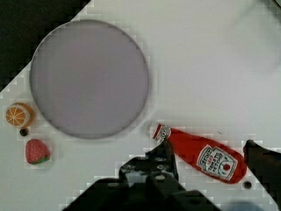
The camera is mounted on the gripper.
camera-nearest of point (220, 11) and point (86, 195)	Point (86, 195)
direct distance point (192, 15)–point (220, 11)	6 centimeters
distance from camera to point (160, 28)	57 centimeters
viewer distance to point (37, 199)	58 centimeters
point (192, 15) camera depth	57 centimeters
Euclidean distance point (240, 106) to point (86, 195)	51 centimeters
